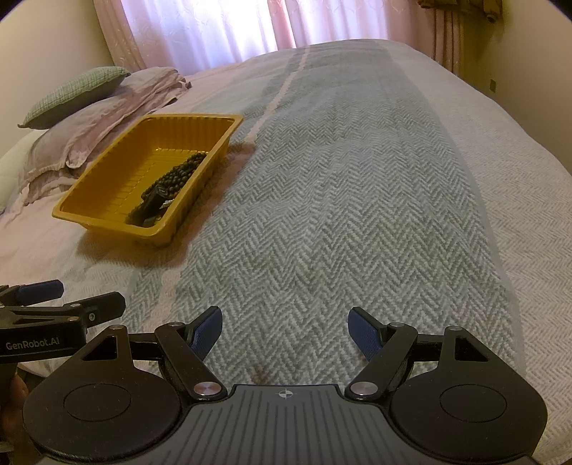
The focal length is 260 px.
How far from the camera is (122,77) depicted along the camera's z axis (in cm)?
65.8

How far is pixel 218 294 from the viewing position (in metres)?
0.23

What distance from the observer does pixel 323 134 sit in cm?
39.8

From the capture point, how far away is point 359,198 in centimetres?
26.2

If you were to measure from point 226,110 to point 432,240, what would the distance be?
55.6 cm

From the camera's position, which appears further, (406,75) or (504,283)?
(406,75)

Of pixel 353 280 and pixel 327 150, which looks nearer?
pixel 353 280

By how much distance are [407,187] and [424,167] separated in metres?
0.05

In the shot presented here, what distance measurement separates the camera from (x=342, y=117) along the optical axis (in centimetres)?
41.8

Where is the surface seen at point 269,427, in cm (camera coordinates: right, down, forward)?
(-0.3, 3.6, 4.5)

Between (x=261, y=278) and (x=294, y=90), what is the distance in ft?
1.76

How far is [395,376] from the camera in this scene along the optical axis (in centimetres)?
6.3

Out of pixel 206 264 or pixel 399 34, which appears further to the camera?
pixel 399 34

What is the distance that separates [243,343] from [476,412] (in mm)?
176

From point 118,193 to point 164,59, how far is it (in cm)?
202.8

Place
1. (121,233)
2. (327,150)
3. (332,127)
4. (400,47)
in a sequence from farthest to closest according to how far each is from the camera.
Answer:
(400,47) > (332,127) > (327,150) > (121,233)

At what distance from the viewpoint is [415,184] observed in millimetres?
256

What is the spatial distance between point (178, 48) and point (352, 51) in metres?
1.56

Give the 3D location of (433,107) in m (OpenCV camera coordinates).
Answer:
(0.263, -0.246, 0.373)

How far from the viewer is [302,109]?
0.47 meters

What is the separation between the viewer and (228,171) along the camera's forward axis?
373 mm

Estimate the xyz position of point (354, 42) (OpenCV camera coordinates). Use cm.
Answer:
(31.9, -92.8, 93.3)

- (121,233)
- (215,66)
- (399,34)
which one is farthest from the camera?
(215,66)
